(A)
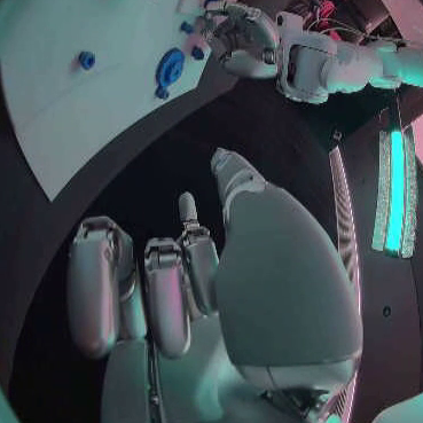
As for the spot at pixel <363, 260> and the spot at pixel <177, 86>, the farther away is the spot at pixel <363, 260>.
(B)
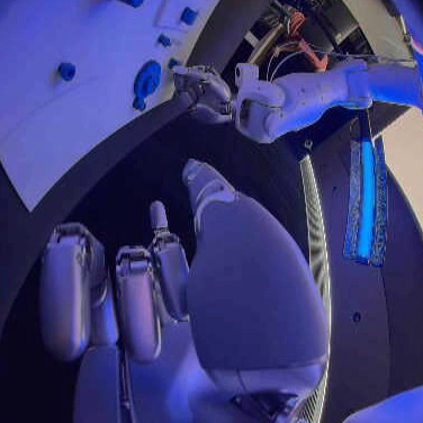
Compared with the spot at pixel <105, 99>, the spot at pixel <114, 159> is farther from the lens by 14.5 cm.
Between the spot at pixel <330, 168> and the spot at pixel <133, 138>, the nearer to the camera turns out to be the spot at pixel <133, 138>.
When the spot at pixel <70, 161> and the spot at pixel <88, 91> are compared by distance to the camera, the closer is the spot at pixel <88, 91>.
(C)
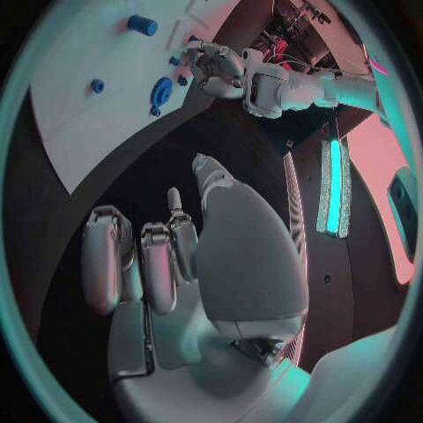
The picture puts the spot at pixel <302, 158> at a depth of 188.9 cm.
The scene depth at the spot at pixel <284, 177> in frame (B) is 176.9 cm.
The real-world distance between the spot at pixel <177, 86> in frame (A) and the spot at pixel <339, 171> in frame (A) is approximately 251.3 cm.
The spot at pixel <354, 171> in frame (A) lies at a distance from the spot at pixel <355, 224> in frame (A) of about 77.4 cm.
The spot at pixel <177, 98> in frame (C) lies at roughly 30.2 cm from the camera.
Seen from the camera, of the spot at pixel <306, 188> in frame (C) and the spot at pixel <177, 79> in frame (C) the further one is the spot at pixel <306, 188> in frame (C).
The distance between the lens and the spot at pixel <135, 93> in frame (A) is 21.4 cm.
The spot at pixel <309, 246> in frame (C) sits 115.0 cm from the camera.
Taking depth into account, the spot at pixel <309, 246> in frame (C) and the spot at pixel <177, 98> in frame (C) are 174.3 cm apart.
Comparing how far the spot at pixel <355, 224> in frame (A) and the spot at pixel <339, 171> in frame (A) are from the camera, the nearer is the spot at pixel <355, 224> in frame (A).
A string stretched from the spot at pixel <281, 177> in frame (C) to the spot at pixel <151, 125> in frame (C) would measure 219.4 cm.
